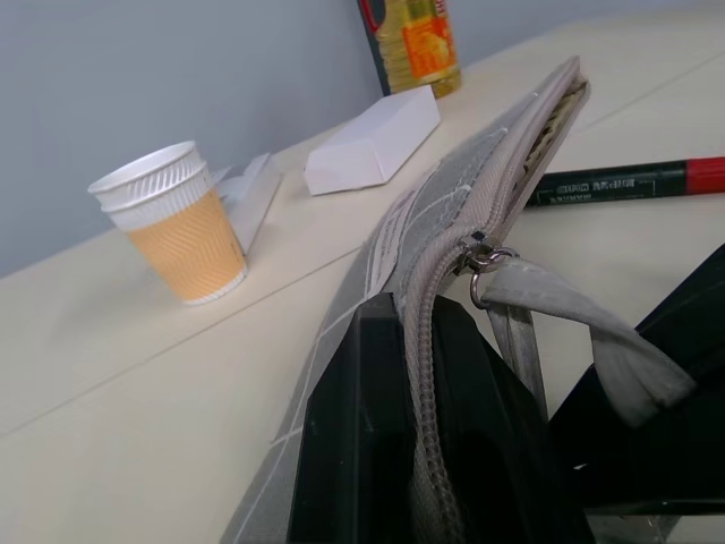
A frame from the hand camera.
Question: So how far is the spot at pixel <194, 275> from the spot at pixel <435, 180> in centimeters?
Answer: about 23 cm

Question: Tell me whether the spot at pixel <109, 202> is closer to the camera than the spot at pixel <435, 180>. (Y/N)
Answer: N

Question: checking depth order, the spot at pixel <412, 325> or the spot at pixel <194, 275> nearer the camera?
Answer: the spot at pixel <412, 325>

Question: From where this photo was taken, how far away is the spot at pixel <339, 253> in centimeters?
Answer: about 31 cm

